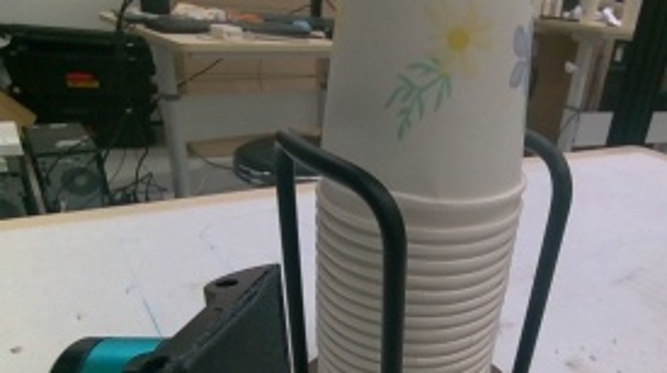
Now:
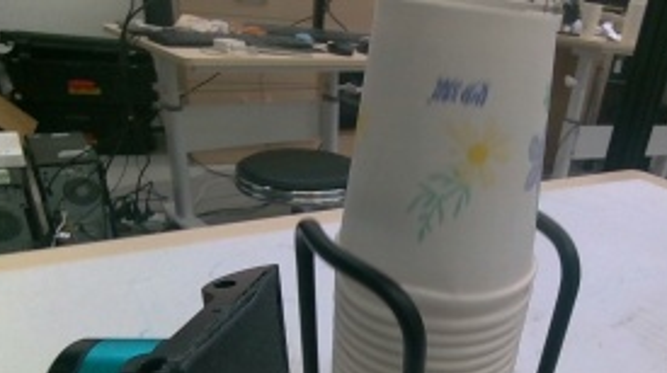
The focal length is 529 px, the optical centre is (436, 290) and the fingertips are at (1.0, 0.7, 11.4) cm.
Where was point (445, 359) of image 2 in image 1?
[429, 273]
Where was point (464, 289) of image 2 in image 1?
[448, 194]
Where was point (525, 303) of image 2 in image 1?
[515, 218]
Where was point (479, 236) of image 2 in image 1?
[462, 133]
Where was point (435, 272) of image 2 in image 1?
[416, 174]
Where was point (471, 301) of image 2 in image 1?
[456, 207]
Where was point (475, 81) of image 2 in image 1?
out of view
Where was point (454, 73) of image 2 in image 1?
out of view
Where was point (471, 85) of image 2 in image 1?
out of view
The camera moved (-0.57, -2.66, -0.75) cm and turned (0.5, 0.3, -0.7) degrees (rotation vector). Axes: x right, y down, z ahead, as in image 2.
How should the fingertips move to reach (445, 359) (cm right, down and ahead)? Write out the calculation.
Same point in image 1: (429, 273)
Lens distortion: small
Without the rotation = (429, 273) rotated by (-0.5, -0.3, 0.7) degrees = (426, 278)
Shift in y = 278 - 359 = -81 px
Pixels from centre = 278 - 290 = -12 px
Depth = (focal length · move down - pixels from centre · move ahead) / shift = (529 · (-2.66) - (-12) · (-0.75)) / (-81) = (-1407.14 - 9) / (-81) = -1416.14 / (-81) = 17.5 cm
Right of the camera = (x - centre x) · depth / focal length = (445 - 436) · 17.5 / 529 = 0.3 cm
Down from the camera = (y - centre y) · depth / focal length = (359 - 290) · 17.5 / 529 = 2.3 cm
From the fingertips = (right, down, depth) - fingertips = (0.3, 2.3, 17.5) - (1.0, 0.7, 11.4) = (-0.7, 1.6, 6.1) cm
Between the fingers? no
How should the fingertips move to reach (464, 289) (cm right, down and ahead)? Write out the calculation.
Same point in image 1: (448, 194)
Lens distortion: small
Without the rotation = (448, 194) rotated by (-0.5, -0.3, 0.7) degrees = (446, 199)
Shift in y = 199 - 289 = -90 px
Pixels from centre = 199 - 290 = -91 px
Depth = (focal length · move down - pixels from centre · move ahead) / shift = (529 · (-2.66) - (-91) · (-0.75)) / (-90) = (-1407.14 - 68.25) / (-90) = -1475.39 / (-90) = 16.4 cm
Right of the camera = (x - centre x) · depth / focal length = (464 - 436) · 16.4 / 529 = 0.9 cm
Down from the camera = (y - centre y) · depth / focal length = (289 - 290) · 16.4 / 529 = 0.0 cm
From the fingertips = (right, down, depth) - fingertips = (0.9, 0.0, 16.4) - (1.0, 0.7, 11.4) = (-0.1, -0.7, 5.0) cm
Between the fingers? no
